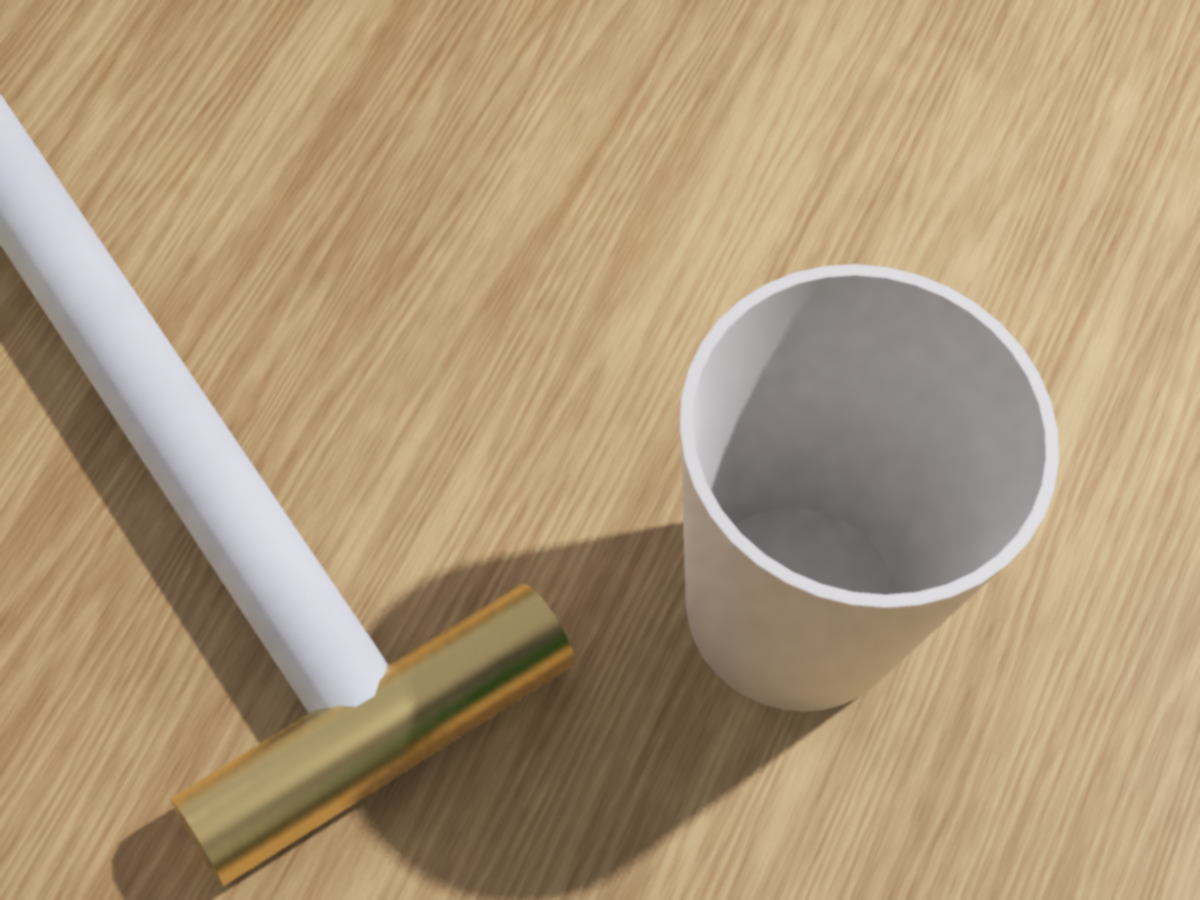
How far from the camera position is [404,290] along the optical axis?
0.643m

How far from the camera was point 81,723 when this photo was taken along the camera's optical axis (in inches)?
22.70

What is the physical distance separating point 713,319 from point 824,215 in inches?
2.08

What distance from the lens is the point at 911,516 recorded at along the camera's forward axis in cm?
58.8

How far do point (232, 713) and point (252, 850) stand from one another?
49mm

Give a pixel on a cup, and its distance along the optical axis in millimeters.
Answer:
(852, 477), 597 millimeters

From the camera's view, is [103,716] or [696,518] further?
[103,716]

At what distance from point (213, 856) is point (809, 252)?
0.261m

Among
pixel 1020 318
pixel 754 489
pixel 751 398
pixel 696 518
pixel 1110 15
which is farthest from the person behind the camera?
pixel 1110 15

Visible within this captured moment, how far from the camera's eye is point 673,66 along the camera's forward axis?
2.251 feet

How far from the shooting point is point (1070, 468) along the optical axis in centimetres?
63.2

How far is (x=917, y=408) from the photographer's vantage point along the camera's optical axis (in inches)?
22.03

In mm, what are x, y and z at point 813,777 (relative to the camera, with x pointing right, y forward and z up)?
(59, 585, -90)

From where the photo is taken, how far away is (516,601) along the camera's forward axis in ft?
1.887

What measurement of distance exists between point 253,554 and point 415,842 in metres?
0.089

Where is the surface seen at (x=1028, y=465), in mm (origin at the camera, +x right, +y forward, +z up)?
(104, 517, -4)

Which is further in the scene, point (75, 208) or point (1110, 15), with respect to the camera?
point (1110, 15)

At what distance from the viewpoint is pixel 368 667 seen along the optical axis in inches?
22.21
